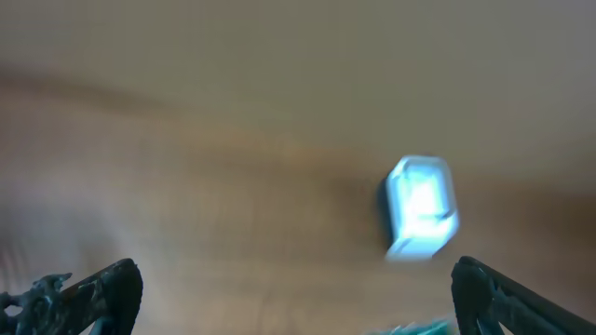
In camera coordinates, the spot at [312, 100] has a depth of 49.3 cm.
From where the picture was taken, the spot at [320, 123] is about 52.8 cm away.
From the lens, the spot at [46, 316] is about 6.2 cm away.
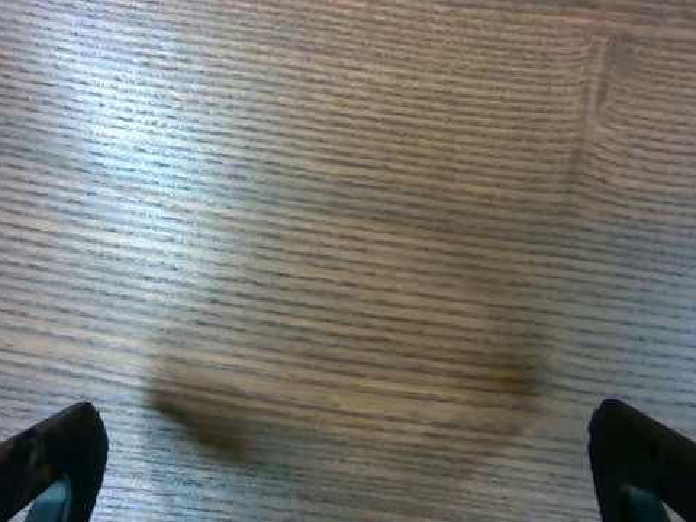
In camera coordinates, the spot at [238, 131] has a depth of 11.0 cm.
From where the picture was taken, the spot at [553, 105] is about 10.7 cm away.
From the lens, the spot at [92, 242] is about 11.2 cm away.
